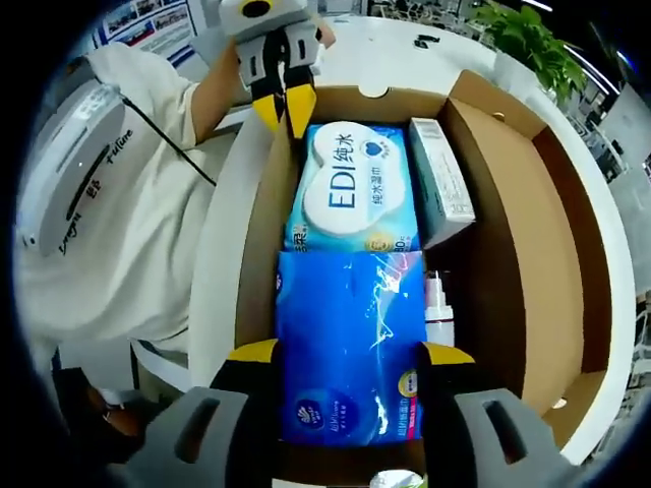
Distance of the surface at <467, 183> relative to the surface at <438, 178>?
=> They're about 2.8 centimeters apart.
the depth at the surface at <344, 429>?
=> The surface at <344, 429> sits about 9.3 centimeters away.
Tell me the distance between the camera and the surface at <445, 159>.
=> Depth: 15.4 centimeters.
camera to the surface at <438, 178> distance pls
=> Approximately 14.7 centimeters.
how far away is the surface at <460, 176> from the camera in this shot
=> Around 14.7 centimeters.
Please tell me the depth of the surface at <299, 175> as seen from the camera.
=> The depth is 18.6 centimeters.
